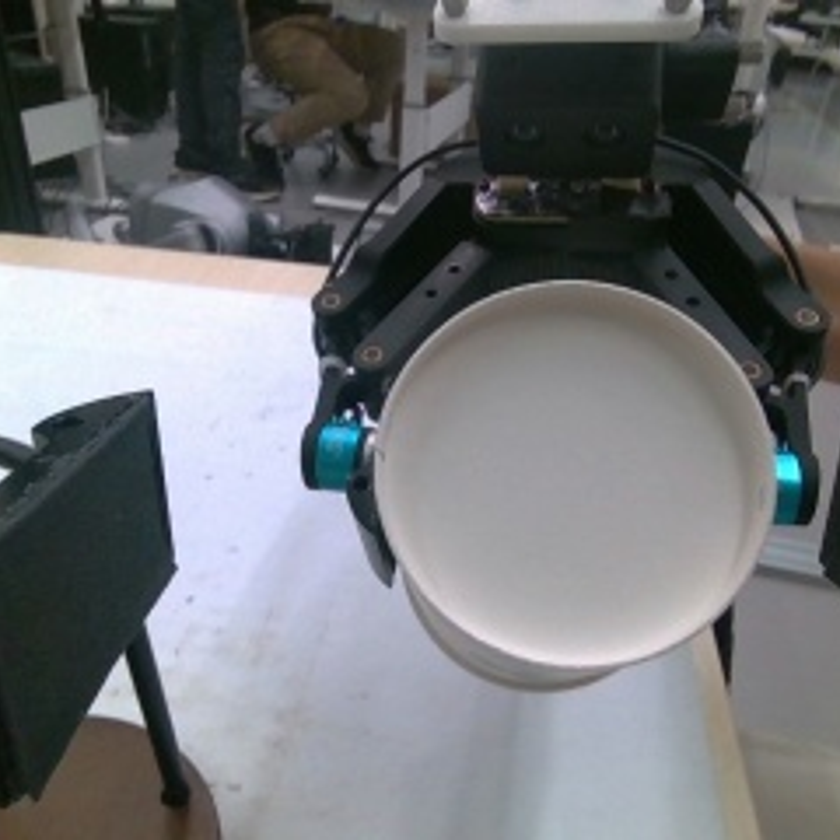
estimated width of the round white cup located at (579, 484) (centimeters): 5.9
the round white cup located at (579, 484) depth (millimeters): 125
